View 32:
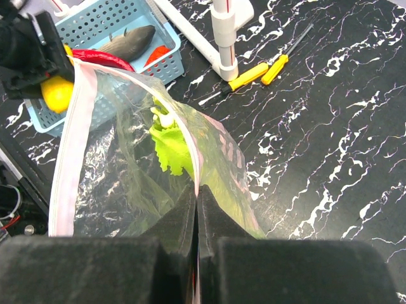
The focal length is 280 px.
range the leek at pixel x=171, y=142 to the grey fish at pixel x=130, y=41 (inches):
16.0
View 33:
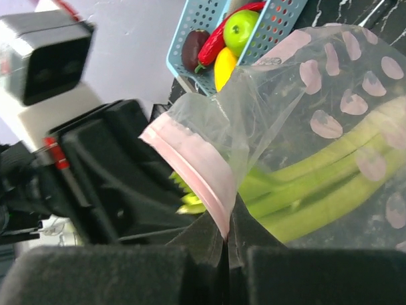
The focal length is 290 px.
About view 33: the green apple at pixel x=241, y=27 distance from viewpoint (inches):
18.3
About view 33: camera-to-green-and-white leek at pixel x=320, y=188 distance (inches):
7.4
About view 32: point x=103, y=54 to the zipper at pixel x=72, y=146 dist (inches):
16.3
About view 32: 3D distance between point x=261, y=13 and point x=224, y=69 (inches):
7.1
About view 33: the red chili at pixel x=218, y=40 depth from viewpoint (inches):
21.0
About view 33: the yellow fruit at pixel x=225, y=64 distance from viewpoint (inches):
20.8
